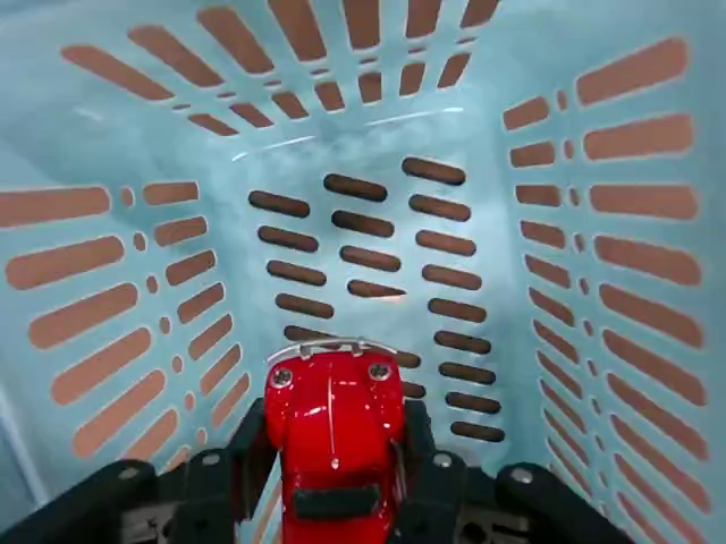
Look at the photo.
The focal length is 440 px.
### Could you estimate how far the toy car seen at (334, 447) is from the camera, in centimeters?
Roughly 12.8 cm.

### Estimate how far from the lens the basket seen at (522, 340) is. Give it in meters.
Roughly 0.271 m.

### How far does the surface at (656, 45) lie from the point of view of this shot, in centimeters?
Roughly 12.0 cm.

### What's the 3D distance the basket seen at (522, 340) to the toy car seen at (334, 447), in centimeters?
Roughly 17.9 cm.

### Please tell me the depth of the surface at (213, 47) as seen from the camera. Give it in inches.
Roughly 5.1 in.

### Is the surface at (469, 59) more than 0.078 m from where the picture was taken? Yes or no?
Yes.

